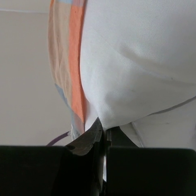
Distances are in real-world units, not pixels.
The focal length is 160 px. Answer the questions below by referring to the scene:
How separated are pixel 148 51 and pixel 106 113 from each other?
5.3 centimetres

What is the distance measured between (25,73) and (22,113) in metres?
0.200

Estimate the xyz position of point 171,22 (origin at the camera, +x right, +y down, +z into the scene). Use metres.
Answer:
(0.047, -0.049, 0.098)

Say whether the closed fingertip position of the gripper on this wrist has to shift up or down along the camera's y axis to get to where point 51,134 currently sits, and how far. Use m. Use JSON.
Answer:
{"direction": "down", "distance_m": 0.179}

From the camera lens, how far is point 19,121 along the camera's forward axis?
0.840m

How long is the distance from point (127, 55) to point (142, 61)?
1.2 cm

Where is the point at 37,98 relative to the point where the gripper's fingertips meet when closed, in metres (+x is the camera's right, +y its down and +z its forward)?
(-0.316, -0.017, 0.707)

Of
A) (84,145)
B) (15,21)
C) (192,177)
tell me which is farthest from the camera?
(15,21)

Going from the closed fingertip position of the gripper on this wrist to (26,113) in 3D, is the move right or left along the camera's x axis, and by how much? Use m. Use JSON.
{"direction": "left", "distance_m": 0.367}

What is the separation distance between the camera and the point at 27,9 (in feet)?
2.559

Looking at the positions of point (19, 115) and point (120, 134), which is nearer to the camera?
point (120, 134)

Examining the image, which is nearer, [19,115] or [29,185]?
[29,185]

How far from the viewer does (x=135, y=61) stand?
11.2cm

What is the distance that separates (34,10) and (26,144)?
26.16 inches

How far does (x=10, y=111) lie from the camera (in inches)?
32.62

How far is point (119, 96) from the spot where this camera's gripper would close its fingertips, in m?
0.037

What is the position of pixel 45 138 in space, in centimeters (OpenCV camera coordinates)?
(-27.6, 21.2, 87.3)

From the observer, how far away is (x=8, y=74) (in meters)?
0.818

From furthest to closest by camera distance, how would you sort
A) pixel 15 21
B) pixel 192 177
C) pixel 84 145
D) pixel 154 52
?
1. pixel 15 21
2. pixel 154 52
3. pixel 84 145
4. pixel 192 177

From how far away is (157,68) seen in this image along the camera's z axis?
0.360 ft

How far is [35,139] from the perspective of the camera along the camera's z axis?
86.1 centimetres

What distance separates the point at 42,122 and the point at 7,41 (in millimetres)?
430

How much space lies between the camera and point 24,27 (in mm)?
824

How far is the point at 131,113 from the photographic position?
12.0 centimetres

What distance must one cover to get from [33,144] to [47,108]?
19.8 centimetres

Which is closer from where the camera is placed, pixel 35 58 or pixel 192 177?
pixel 192 177

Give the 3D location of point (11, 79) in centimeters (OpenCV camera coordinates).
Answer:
(-42.2, -9.1, 82.2)
